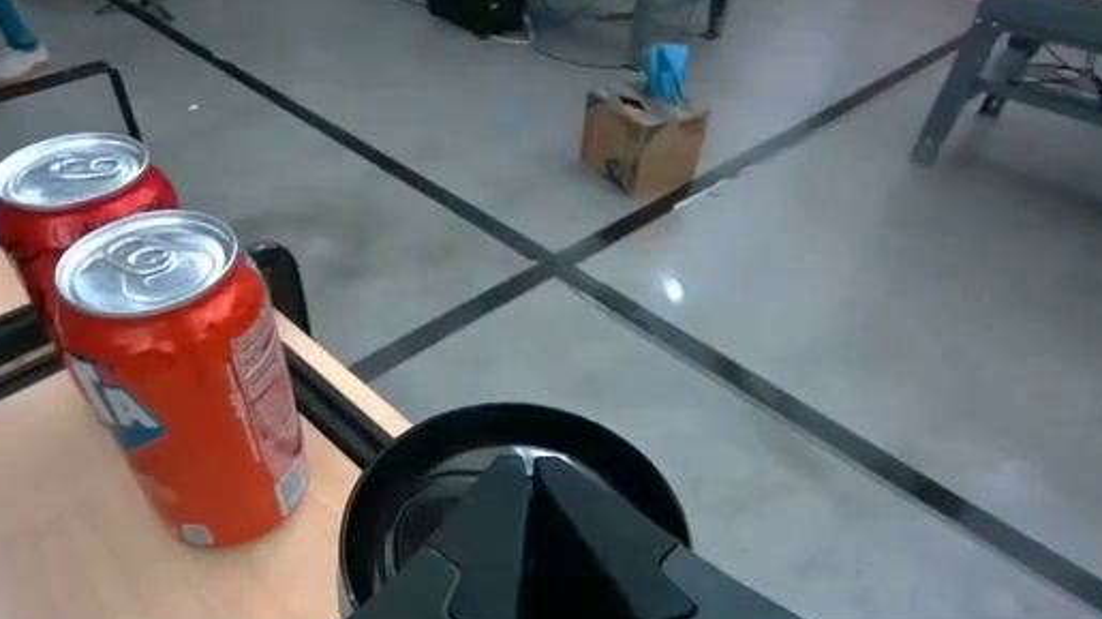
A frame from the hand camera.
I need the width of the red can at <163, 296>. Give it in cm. 6.1
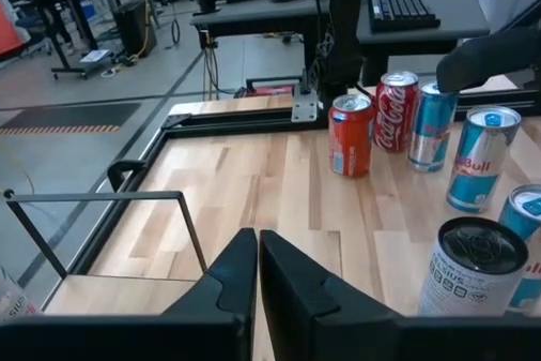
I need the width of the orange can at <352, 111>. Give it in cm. 6.1
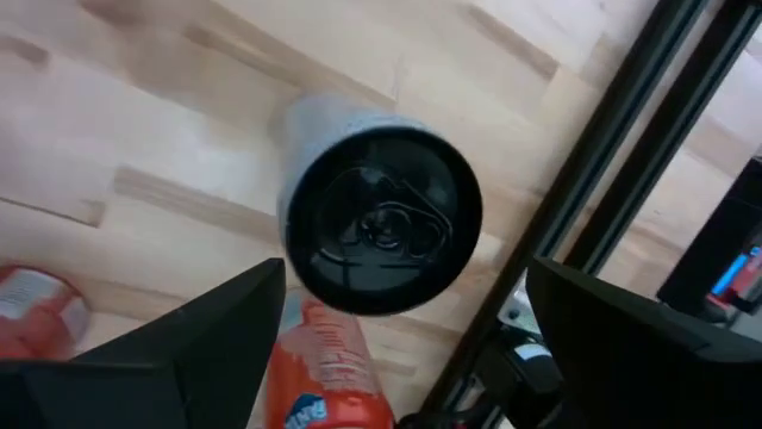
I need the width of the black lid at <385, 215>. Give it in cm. 5.5
